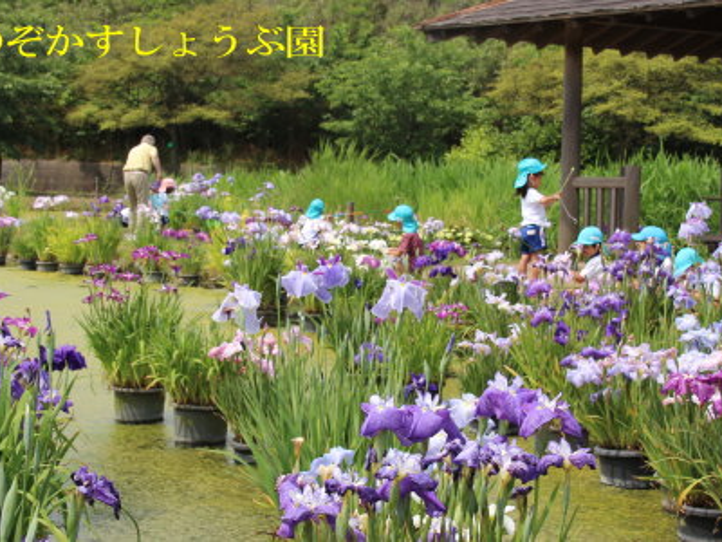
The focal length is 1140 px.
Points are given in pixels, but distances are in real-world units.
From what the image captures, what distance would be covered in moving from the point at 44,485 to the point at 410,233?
15.6ft

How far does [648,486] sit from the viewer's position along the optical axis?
12.9 ft

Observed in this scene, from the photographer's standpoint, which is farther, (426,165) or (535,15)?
(426,165)

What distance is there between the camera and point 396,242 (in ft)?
33.2

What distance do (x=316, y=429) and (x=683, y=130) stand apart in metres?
21.6

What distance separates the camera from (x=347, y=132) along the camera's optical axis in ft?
94.7

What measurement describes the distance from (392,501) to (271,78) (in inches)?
1093

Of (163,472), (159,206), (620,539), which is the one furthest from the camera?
(159,206)

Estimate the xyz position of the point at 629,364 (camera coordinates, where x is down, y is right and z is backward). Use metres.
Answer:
(0.29, 0.82, -3.50)

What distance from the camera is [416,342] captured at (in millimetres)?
4855

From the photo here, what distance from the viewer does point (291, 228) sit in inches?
302

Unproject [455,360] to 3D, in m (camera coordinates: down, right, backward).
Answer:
(0.46, 0.48, -5.80)

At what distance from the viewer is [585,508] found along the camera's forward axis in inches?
145

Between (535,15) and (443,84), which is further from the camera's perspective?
(443,84)

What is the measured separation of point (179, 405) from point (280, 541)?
1.42m

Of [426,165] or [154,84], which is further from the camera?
[154,84]

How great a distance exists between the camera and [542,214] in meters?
7.78

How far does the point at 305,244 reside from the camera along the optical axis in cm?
727

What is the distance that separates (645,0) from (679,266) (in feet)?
9.01

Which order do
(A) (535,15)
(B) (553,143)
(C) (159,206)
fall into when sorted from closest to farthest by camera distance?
1. (A) (535,15)
2. (C) (159,206)
3. (B) (553,143)

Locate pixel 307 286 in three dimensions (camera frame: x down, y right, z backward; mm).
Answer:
(45, -156, -3326)

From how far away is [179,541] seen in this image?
128 inches

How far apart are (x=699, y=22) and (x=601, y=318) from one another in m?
5.76
